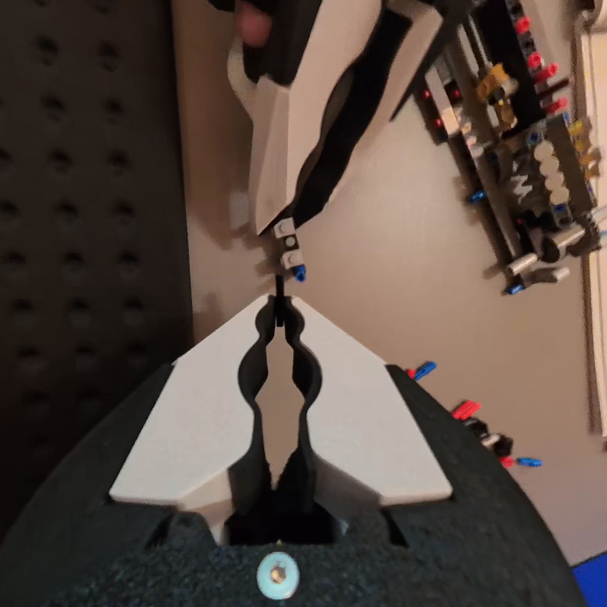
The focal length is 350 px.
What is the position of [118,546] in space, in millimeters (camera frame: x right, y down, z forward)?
(-30, 40, 51)

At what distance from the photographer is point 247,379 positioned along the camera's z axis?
94 millimetres

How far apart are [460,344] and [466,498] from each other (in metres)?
0.184

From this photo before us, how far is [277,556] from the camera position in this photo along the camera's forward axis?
4.8 centimetres

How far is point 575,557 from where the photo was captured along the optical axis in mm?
268

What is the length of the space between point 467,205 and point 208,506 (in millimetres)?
222

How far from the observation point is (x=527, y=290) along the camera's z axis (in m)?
0.240

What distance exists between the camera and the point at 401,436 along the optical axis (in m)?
0.074

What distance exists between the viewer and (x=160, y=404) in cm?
8.0

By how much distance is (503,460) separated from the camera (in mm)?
237

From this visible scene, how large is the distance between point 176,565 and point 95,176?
6.43 inches

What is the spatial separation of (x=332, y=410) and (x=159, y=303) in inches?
4.72

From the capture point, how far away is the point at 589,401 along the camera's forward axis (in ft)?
0.850

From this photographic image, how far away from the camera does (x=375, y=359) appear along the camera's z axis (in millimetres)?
98

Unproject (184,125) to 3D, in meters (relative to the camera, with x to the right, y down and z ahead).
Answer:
(-0.062, -0.088, 0.184)

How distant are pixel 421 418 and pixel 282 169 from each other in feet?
0.350

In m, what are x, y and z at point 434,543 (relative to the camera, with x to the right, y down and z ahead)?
(0.021, 0.039, 0.054)

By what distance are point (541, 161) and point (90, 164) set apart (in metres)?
0.218
